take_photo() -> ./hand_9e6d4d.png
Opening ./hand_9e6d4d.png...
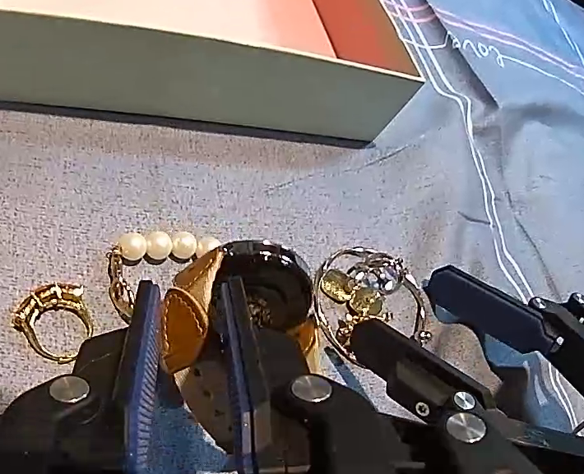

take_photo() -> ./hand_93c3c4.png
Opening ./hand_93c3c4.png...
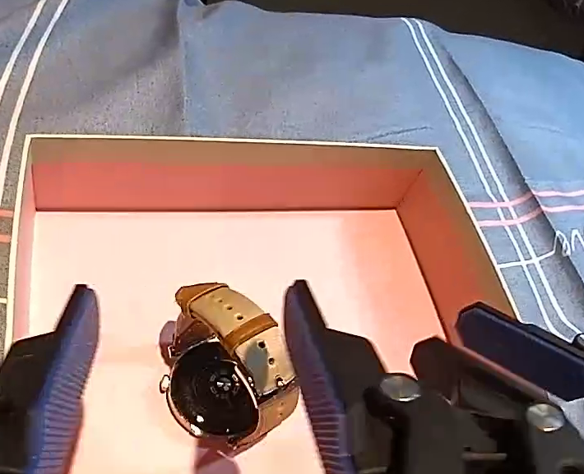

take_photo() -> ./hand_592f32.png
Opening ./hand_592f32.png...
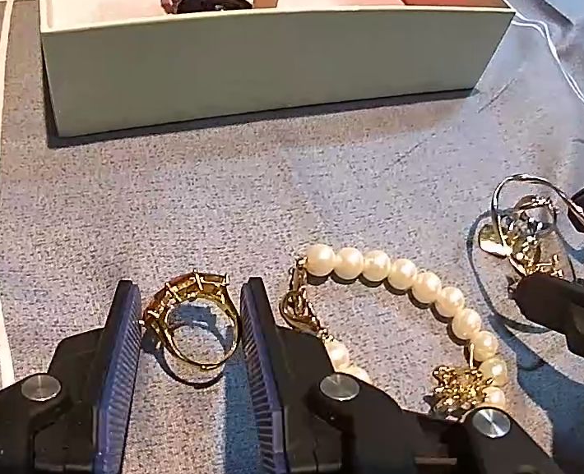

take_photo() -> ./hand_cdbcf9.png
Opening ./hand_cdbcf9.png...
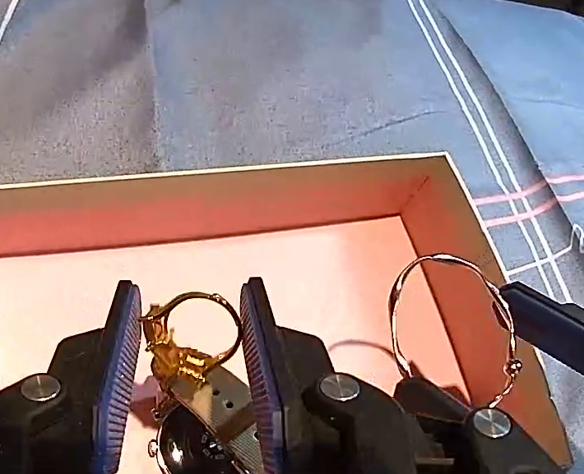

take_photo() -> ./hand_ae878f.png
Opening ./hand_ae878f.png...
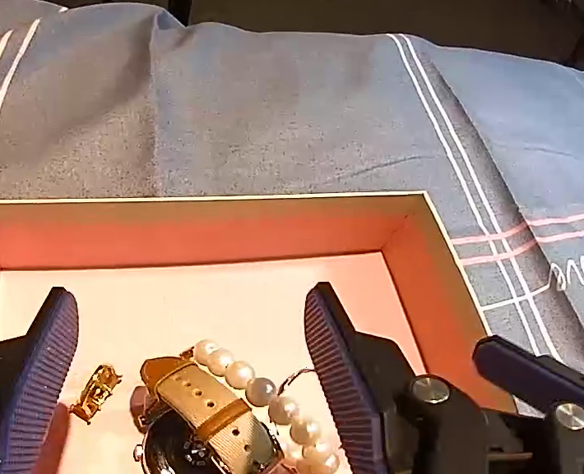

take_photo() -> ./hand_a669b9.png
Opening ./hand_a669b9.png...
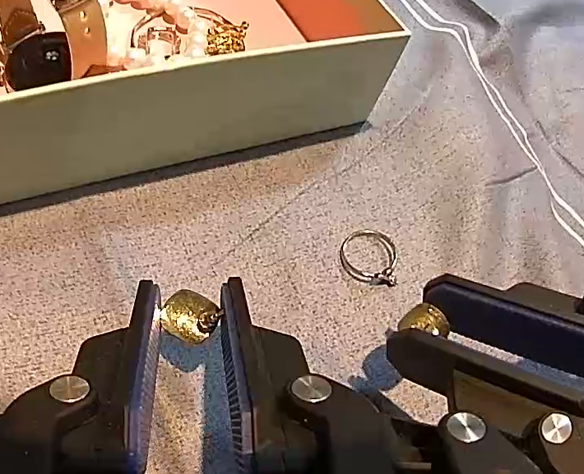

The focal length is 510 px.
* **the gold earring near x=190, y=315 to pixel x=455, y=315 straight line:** 69 millimeters.
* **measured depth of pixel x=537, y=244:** 186 millimeters.
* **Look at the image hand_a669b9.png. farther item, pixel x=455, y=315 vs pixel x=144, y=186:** Pixel x=144, y=186.
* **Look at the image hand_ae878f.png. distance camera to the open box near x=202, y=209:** 197 millimeters.
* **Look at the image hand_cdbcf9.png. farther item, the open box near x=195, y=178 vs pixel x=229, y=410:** The open box near x=195, y=178.
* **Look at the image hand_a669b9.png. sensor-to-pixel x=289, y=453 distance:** 74 millimeters.
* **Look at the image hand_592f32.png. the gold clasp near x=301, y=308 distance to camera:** 145 millimeters.
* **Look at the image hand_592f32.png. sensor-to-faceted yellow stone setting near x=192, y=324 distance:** 135 millimeters.
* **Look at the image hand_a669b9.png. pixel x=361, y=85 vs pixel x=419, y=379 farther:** Pixel x=361, y=85.
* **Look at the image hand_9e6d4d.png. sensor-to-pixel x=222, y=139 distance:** 214 millimeters.
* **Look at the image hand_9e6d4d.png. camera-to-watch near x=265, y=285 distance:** 147 millimeters.
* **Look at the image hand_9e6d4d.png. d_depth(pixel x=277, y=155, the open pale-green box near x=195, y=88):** 32 millimeters.
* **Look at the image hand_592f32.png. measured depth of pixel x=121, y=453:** 78 millimeters.
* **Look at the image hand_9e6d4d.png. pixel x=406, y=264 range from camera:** 222 millimeters.
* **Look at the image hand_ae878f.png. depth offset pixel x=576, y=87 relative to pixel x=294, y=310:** 236 millimeters.
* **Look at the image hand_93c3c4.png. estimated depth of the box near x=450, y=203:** 239 millimeters.
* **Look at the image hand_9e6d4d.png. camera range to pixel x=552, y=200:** 316 millimeters.
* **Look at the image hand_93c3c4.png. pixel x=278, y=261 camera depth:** 238 millimeters.
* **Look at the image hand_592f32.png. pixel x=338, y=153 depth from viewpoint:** 188 millimeters.
